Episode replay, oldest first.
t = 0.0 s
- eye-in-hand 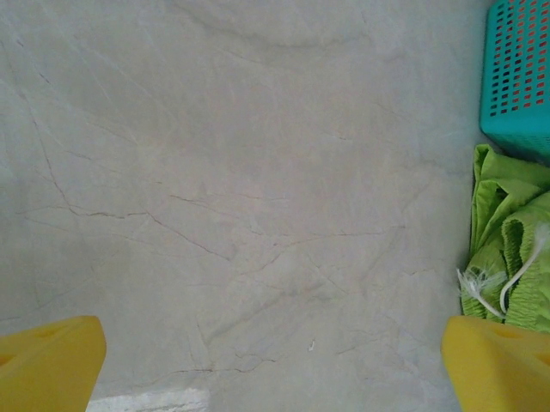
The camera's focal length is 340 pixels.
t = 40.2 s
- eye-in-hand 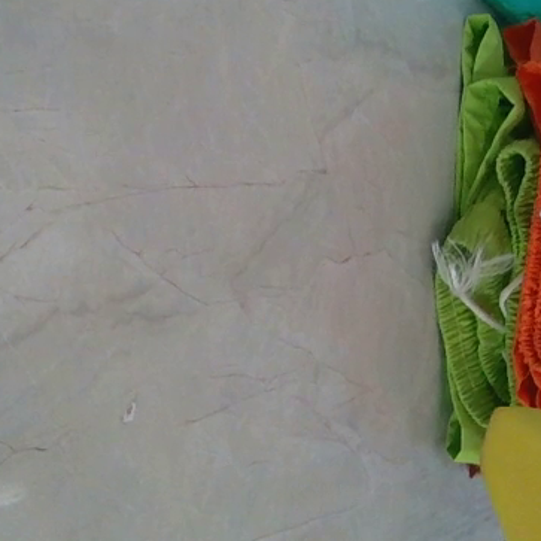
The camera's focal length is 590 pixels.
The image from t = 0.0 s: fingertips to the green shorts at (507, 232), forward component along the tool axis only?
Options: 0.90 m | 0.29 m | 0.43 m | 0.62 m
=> 0.29 m
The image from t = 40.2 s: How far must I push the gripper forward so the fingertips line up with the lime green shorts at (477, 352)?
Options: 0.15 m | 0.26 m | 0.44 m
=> 0.26 m
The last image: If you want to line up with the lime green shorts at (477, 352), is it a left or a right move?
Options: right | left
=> right
